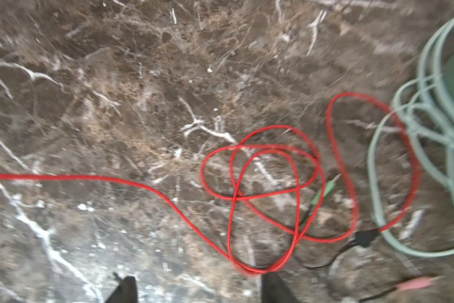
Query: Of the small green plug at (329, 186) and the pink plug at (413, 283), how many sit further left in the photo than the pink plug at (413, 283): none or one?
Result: one
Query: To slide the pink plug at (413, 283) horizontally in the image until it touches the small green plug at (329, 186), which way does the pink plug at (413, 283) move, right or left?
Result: left
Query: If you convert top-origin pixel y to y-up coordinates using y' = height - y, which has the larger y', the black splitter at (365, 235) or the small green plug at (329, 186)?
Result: the small green plug
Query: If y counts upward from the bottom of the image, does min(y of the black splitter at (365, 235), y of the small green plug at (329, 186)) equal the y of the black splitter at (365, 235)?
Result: yes
